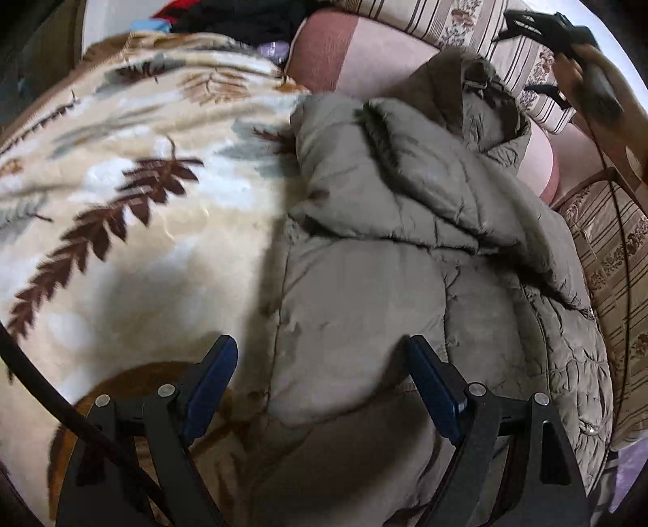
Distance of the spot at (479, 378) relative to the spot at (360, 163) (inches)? 6 inches
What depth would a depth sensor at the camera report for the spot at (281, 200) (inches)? 7 inches
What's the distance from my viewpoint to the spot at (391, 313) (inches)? 5 inches
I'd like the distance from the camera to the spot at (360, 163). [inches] 6 inches
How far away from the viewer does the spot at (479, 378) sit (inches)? 4 inches
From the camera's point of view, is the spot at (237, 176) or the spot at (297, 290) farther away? the spot at (237, 176)
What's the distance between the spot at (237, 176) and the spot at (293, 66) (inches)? 14 inches
